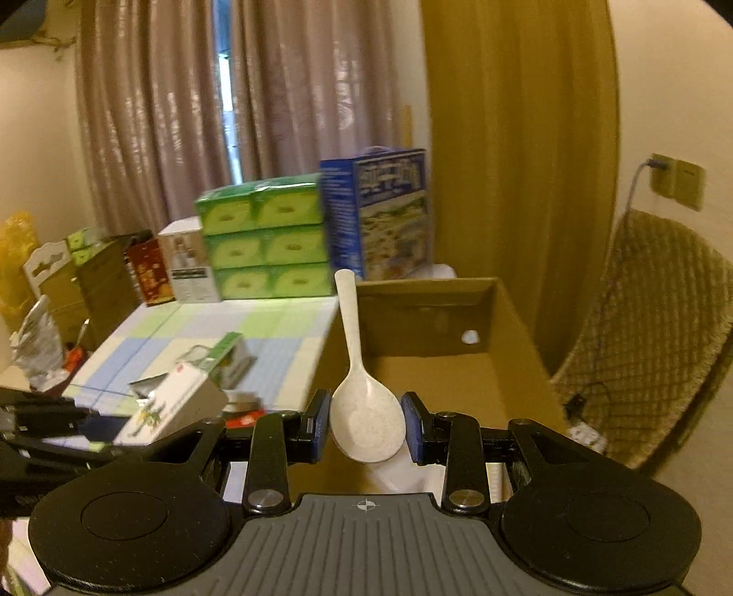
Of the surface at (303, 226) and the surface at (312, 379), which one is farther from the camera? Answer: The surface at (303, 226)
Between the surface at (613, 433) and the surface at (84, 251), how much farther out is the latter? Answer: 22.8 inches
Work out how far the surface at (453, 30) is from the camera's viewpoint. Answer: 20.4 inches
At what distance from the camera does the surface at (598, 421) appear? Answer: 25.3 inches
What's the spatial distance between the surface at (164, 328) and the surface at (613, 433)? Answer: 40.4 inches
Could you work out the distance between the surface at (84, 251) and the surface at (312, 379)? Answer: 61.1 inches
